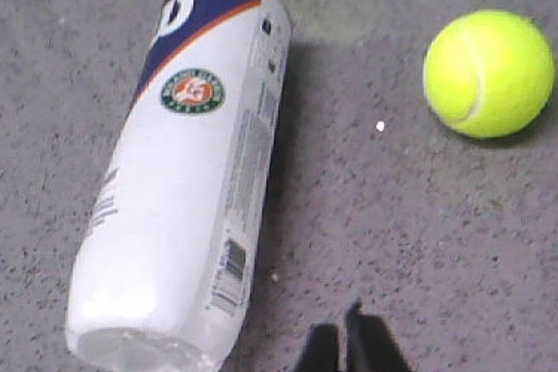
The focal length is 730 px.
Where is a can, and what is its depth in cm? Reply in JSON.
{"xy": [162, 274], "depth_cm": 28.1}
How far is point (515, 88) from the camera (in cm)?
35.6
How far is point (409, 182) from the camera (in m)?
0.382
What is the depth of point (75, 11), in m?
0.499
